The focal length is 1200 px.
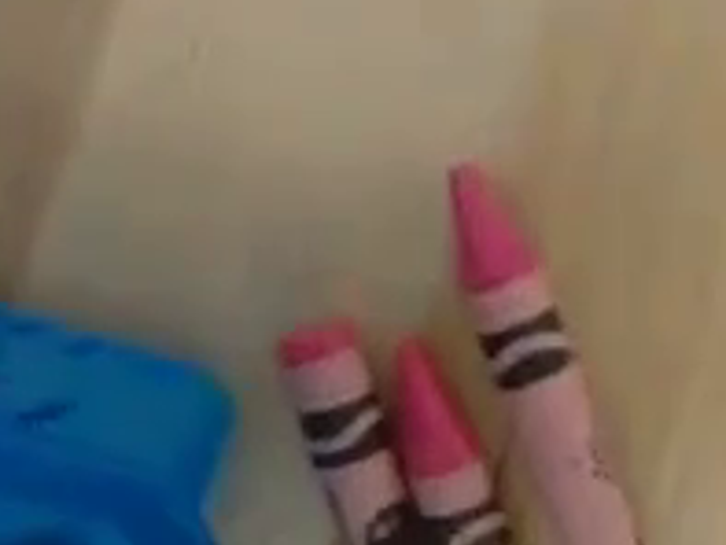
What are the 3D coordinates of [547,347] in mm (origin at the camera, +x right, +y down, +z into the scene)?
(20, 8, 125)

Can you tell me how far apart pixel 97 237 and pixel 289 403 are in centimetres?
2.7

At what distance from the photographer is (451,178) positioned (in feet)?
0.413

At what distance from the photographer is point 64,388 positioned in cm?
11.5

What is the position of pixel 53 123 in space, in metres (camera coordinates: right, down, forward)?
(-0.032, -0.016, 0.134)

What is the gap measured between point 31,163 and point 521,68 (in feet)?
0.176

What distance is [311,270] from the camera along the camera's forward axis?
0.131 metres

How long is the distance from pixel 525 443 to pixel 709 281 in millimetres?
26

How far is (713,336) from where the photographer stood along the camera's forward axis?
0.405ft

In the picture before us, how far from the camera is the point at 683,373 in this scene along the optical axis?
0.125 m

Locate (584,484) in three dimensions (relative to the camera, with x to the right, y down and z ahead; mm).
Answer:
(23, 22, 122)

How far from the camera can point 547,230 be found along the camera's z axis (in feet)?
0.410

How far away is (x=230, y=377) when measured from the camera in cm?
13.5

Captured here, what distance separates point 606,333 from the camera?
4.95 inches

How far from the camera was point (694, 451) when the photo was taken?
12.6 cm
